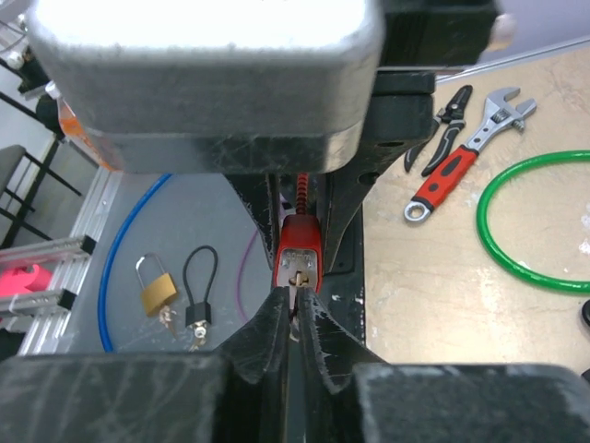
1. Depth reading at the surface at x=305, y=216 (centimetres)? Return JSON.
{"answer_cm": 17.7}
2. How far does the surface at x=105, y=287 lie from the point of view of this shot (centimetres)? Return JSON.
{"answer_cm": 66.9}
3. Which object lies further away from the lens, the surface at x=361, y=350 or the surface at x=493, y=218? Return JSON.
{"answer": "surface at x=493, y=218"}
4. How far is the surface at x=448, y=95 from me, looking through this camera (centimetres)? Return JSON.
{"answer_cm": 62.3}
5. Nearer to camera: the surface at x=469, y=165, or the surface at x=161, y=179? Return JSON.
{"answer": "surface at x=469, y=165"}
